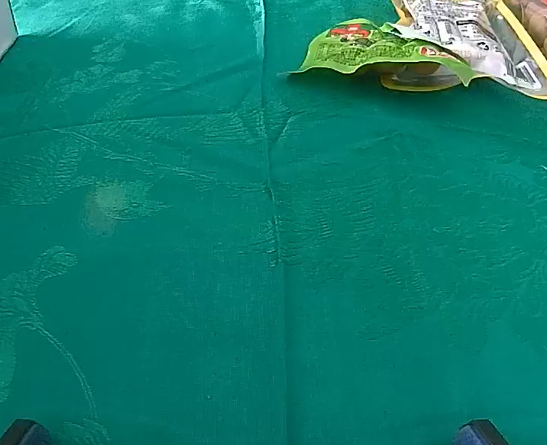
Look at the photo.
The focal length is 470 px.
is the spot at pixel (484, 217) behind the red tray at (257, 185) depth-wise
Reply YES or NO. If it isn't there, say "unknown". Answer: unknown
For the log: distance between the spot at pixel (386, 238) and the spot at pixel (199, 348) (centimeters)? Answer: About 7.3 cm
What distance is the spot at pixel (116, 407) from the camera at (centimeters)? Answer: About 11.2 cm
